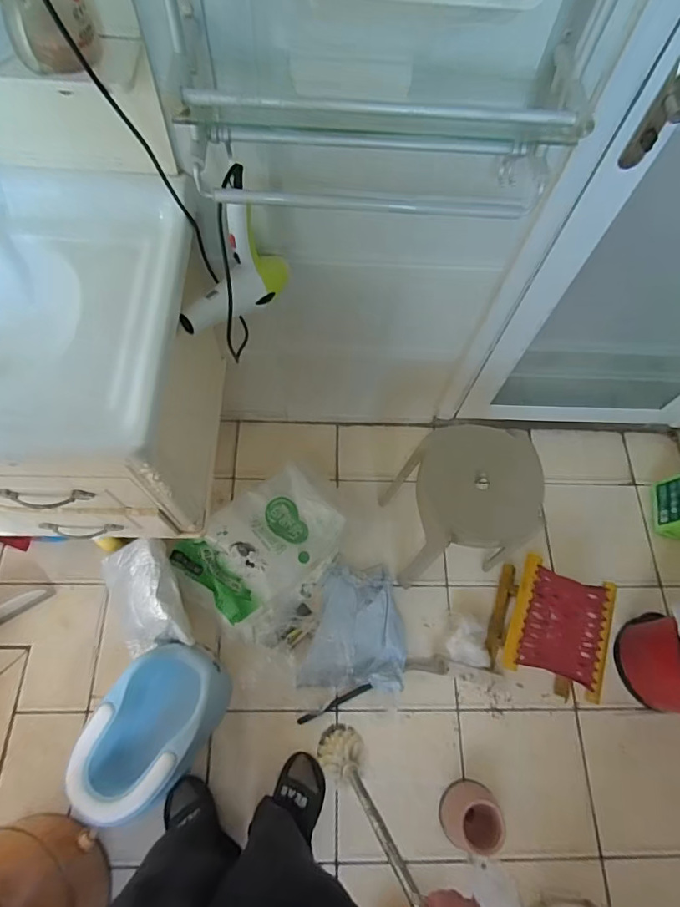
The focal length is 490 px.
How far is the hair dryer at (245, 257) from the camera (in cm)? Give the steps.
Edge pixels: (243, 169), (185, 330)
True size ≈ 27.1 cm
Size in the image = √((243 - 185)² + (330 - 169)²) = 171 px
Depth = focal length × true size / size in the image = 490 × 27.1 / 171 = 77.7 cm
